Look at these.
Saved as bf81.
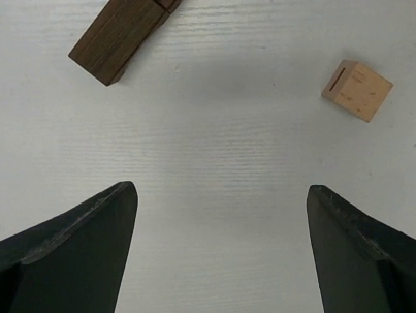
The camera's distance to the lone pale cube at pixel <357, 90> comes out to 25.1 cm.
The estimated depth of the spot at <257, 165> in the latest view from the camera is 29.5 cm.
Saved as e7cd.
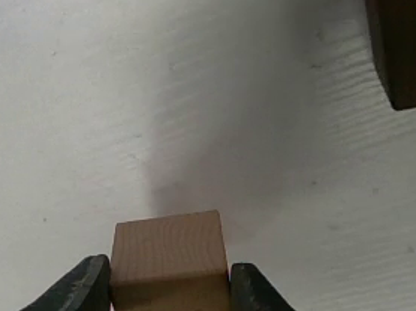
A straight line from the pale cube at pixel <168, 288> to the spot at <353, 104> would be 7.2 cm long.
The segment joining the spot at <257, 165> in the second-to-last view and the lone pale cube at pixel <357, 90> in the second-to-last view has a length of 8.8 cm.
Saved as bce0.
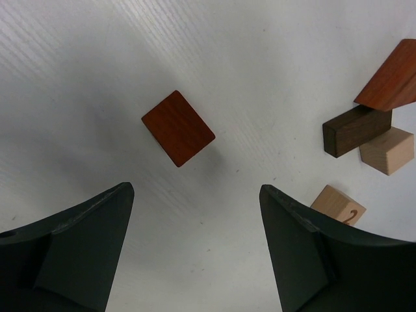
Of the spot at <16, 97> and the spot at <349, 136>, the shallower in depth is the spot at <16, 97>.
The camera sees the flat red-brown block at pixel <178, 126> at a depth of 15.3 cm.
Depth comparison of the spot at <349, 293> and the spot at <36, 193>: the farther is the spot at <36, 193>.
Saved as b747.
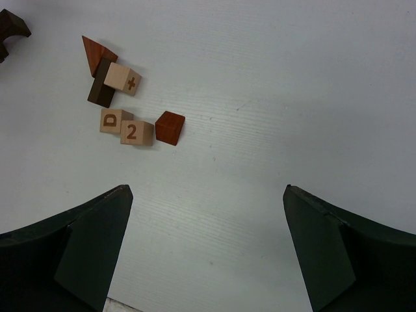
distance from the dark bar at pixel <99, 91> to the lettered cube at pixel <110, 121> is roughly 4.3 cm
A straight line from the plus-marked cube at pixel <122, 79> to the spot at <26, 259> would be 28.6 cm long.
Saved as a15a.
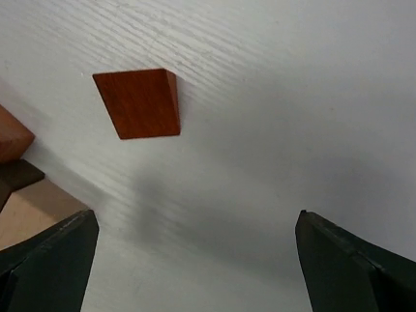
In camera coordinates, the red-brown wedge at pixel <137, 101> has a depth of 15.9 cm.
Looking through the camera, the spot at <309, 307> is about 18.8 cm away.
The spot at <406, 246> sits 18.1 cm from the camera.
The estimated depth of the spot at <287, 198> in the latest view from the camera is 18.0 cm.
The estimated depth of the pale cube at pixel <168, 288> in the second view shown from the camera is 14.2 cm.
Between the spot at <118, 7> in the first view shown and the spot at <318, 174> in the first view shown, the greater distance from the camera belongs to the spot at <318, 174> in the first view shown.
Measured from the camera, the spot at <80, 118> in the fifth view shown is 17.9 cm away.
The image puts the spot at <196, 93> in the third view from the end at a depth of 16.2 cm.
